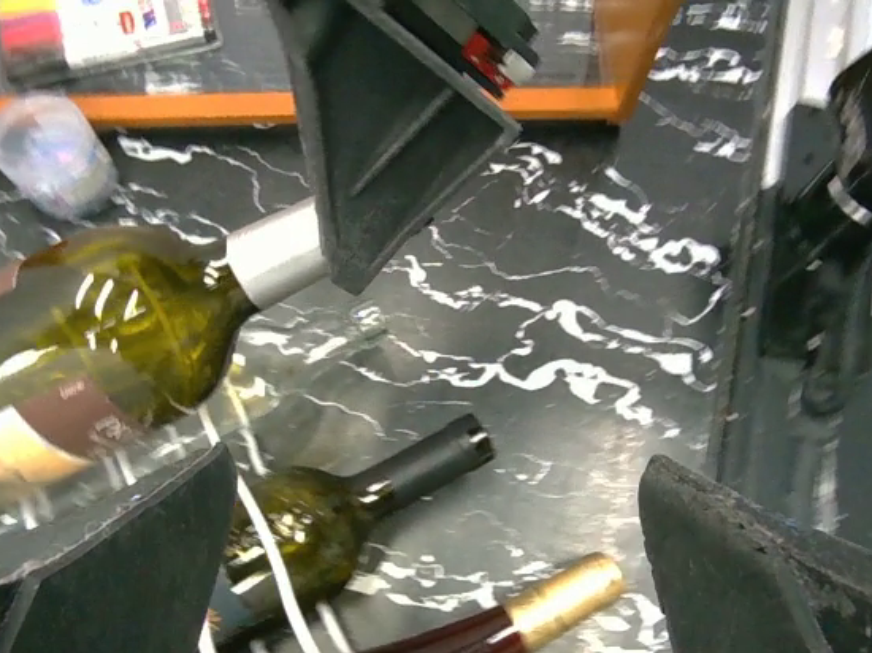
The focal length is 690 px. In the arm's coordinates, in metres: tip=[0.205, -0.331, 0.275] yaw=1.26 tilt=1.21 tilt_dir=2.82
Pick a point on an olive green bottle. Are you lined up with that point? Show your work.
Olive green bottle: at (75, 349)
Where the gripper would land if lowered straight down: (418, 565)
Error right in the picture ≈ -0.126 m
Error up in the picture ≈ 0.060 m
Picture right, in the arm's axes = (cos(yaw), sin(yaw)) = (cos(1.26), sin(1.26)) = (0.306, 0.952)
Picture up, in the arm's axes = (-sin(yaw), cos(yaw)) = (-0.952, 0.306)
Move = error right * picture right + error up * picture up = -0.126 * (0.306, 0.952) + 0.060 * (-0.952, 0.306) = (-0.096, -0.102) m
Goal = tip + move = (0.205, -0.331) + (-0.096, -0.102) = (0.109, -0.433) m
Distance to move = sqrt((-0.096)^2 + (-0.102)^2) = 0.140 m
Lined up (within 0.02 m)? 0.140 >= 0.02, so no
